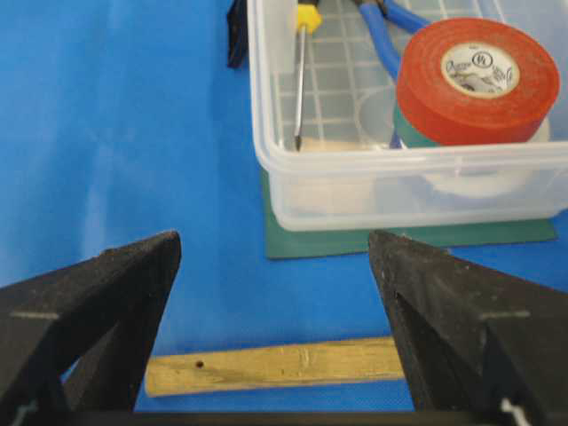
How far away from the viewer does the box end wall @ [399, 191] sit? 11.3 inches.
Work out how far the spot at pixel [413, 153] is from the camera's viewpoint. 10.0 inches.
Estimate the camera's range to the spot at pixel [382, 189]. 11.2 inches.
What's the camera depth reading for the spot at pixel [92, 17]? 16.5 inches.
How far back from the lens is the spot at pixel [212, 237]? 12.7 inches.
